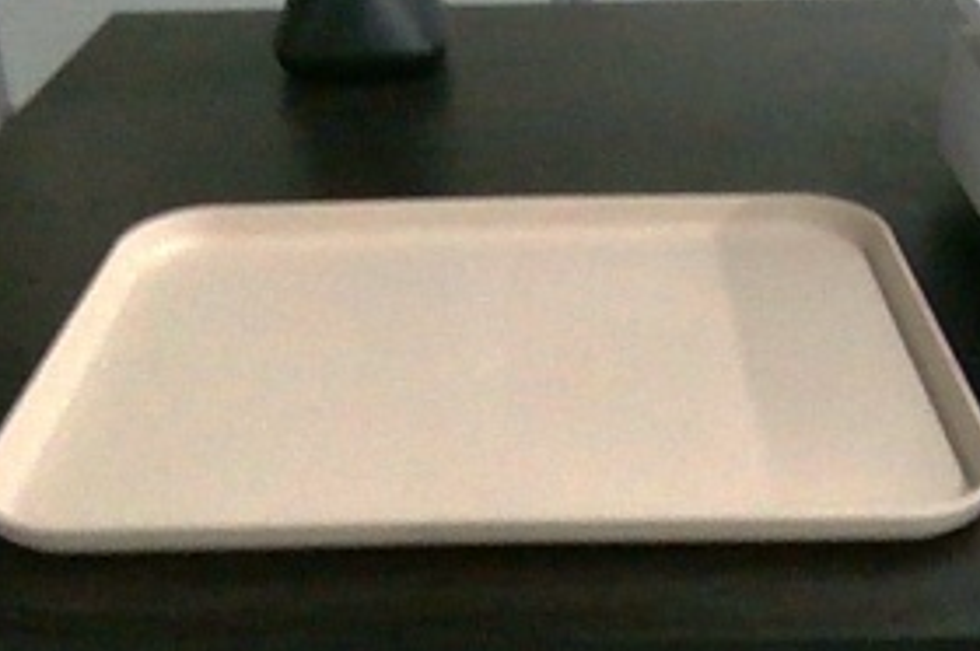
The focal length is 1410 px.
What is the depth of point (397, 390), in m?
0.47
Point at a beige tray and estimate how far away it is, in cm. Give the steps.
Location: (561, 365)
Endpoints: (34, 379), (955, 363)
Size in the image = √((955 − 34)² + (379 − 363)²) = 921 px
Physical size ≈ 30.5 cm
Distance = focal length × physical size / size in the image = 1410 × 30.5 / 921 = 46.7 cm
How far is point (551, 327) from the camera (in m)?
0.51
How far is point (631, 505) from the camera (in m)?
0.41
